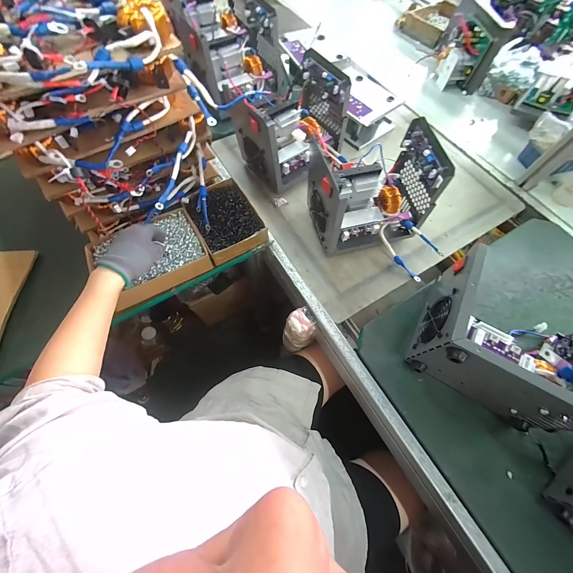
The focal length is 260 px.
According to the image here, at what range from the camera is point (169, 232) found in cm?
53.9

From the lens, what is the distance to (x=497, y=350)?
36.8 cm

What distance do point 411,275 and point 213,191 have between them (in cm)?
47.7

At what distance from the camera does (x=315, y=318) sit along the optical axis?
1.710 feet

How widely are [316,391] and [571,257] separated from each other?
645 mm

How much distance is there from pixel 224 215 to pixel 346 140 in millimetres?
405

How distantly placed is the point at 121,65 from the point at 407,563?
1.42 m

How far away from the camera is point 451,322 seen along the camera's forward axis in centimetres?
36.1

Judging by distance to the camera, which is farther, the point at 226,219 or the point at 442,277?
the point at 226,219

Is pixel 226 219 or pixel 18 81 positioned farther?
pixel 226 219

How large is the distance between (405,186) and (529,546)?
63.7 centimetres

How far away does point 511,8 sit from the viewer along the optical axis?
932 millimetres

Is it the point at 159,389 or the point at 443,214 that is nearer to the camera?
the point at 443,214

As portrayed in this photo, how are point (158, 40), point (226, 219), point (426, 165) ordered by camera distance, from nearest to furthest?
point (158, 40)
point (426, 165)
point (226, 219)

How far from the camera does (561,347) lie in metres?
0.44

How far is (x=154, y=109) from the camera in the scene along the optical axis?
435 mm

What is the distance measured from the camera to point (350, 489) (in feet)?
1.70

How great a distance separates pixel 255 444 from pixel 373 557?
952mm

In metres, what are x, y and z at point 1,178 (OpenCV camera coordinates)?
(-0.686, -0.261, 0.621)

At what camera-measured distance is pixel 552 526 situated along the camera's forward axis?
1.254ft

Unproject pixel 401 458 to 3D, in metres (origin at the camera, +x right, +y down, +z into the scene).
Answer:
(0.208, 0.310, 0.465)

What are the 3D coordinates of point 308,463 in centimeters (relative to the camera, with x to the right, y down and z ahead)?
(3.4, 28.2, 41.1)

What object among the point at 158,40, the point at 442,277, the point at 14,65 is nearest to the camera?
the point at 14,65
